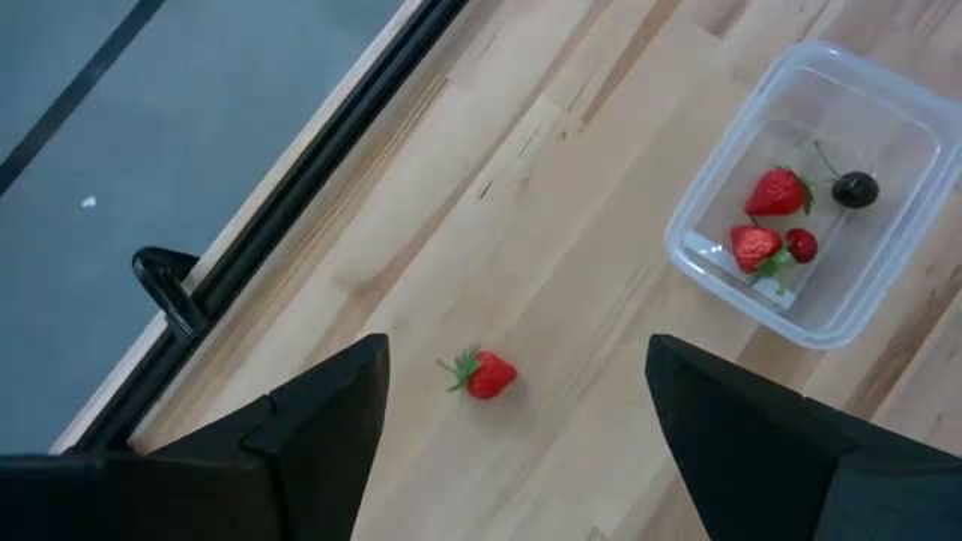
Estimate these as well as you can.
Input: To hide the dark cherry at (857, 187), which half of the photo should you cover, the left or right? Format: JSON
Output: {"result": "right"}
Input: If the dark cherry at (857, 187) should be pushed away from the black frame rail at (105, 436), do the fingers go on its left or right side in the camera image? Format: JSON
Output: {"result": "left"}
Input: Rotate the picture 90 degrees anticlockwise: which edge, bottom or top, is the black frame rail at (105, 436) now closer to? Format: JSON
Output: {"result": "bottom"}
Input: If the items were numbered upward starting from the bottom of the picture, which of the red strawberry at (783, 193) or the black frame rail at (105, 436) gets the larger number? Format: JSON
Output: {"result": "the red strawberry"}
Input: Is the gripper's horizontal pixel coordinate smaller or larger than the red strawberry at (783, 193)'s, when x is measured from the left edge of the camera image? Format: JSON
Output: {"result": "smaller"}
